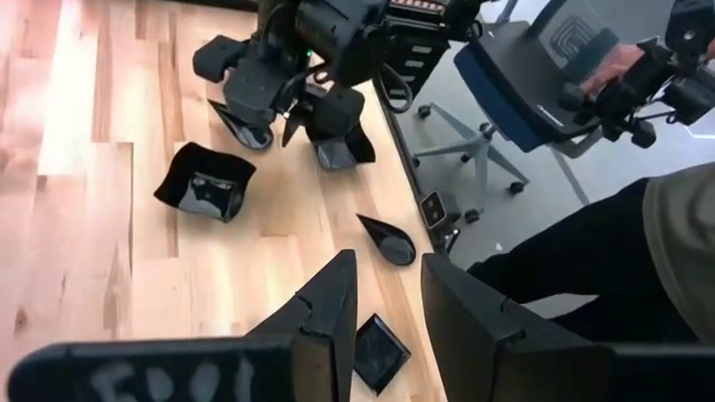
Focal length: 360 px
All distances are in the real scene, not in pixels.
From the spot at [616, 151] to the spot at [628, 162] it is eleven centimetres.
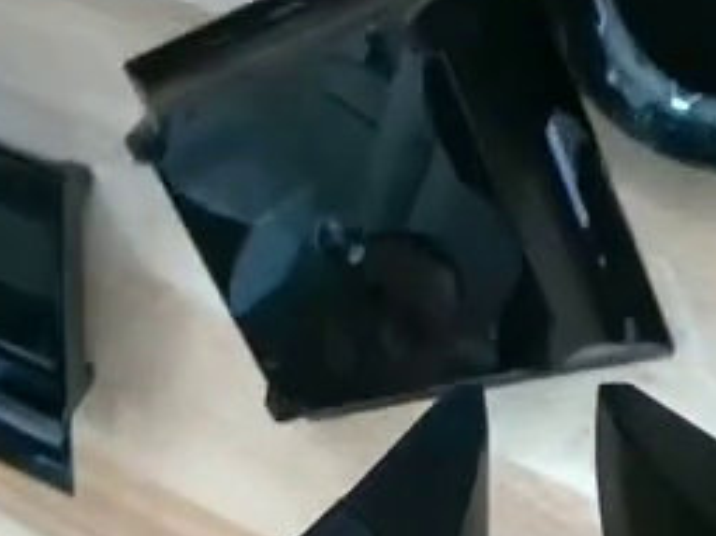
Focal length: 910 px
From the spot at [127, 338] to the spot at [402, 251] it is seven centimetres.
